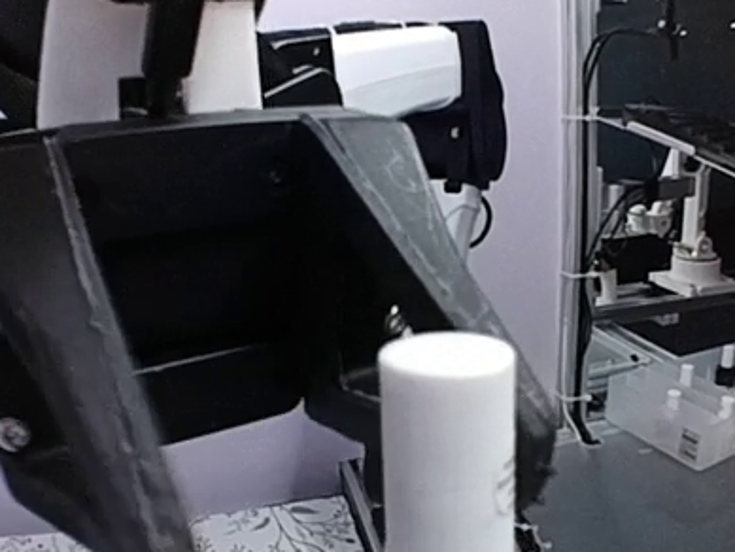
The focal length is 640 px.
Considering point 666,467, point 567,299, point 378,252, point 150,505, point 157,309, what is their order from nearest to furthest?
1. point 150,505
2. point 378,252
3. point 157,309
4. point 666,467
5. point 567,299

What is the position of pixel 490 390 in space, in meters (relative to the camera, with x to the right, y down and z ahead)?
(0.013, 0.012, 0.065)

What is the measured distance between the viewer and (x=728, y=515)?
545mm

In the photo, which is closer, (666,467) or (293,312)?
(293,312)

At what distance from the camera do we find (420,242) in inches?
4.07

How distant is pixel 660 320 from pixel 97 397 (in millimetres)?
1268

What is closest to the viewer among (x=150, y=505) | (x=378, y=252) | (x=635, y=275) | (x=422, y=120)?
(x=150, y=505)

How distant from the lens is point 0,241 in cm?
8.2

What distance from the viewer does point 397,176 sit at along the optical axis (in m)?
0.12

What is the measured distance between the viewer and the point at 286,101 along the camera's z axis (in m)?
0.24

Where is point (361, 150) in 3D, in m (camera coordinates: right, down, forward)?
(-0.001, -0.024, 0.121)

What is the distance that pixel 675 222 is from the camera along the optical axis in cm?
122.2

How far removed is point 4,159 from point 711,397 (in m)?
0.76

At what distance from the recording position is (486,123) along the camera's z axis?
0.45 m

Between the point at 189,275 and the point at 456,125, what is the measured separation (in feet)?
1.15

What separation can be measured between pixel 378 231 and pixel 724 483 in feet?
2.19

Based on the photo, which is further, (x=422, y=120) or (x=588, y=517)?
(x=588, y=517)

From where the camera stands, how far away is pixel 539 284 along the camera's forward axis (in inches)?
28.95

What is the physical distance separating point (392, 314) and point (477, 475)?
6.8cm

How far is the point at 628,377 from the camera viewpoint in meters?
0.74

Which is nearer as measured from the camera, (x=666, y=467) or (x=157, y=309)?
(x=157, y=309)

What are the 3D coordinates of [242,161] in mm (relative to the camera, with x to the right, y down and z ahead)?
(-25, -22, 124)

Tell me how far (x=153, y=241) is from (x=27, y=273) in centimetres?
4.4
